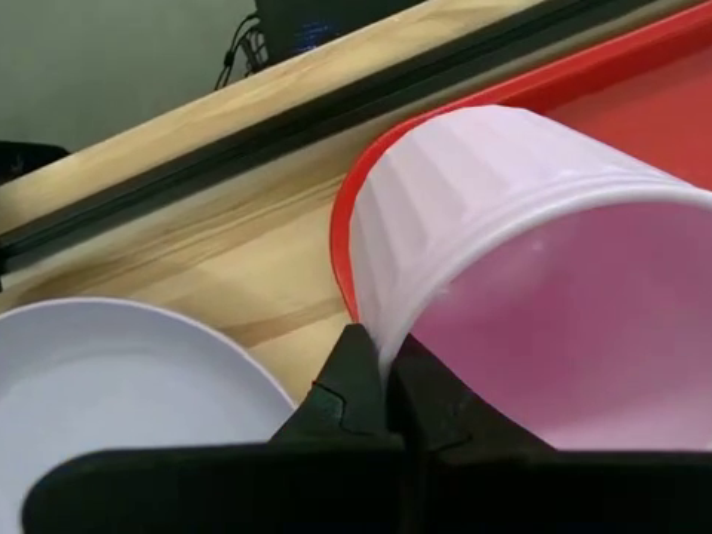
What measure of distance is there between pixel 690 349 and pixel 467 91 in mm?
174

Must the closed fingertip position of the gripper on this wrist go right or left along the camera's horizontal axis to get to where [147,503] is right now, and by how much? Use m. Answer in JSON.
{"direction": "left", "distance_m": 0.023}

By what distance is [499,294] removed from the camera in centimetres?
16.8

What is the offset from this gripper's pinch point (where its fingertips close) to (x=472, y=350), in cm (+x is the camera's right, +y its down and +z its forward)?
(3.0, 0.8, 4.9)

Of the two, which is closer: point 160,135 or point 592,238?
point 592,238

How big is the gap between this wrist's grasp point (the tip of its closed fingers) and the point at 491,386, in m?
0.055

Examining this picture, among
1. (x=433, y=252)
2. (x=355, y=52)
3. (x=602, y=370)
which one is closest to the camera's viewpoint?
(x=433, y=252)

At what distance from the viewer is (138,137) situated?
0.878 ft

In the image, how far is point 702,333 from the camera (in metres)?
0.121

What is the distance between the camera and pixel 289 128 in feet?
0.856

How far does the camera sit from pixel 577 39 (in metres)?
0.250

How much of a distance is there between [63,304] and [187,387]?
0.293 feet

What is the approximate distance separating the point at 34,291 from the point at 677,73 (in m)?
0.393

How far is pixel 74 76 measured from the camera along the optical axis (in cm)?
105.5

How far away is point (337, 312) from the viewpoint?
28.7 cm

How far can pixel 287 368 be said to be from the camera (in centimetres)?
29.4

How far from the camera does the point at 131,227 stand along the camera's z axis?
27.8 centimetres

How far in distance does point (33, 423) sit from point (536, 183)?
329mm

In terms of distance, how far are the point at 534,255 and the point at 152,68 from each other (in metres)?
1.112

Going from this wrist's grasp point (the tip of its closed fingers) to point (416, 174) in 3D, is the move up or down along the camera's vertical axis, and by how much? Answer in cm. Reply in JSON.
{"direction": "up", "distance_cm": 4.4}

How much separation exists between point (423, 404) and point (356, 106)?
211 millimetres

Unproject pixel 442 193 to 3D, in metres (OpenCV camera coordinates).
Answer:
(0.019, -0.016, 0.108)

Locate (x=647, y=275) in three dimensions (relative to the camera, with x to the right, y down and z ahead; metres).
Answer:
(0.081, 0.002, 0.134)

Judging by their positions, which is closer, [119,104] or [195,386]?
[195,386]

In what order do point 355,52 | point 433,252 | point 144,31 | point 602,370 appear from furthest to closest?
1. point 144,31
2. point 355,52
3. point 602,370
4. point 433,252

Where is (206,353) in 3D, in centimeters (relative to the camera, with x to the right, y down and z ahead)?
(-8.6, 5.0, 27.4)
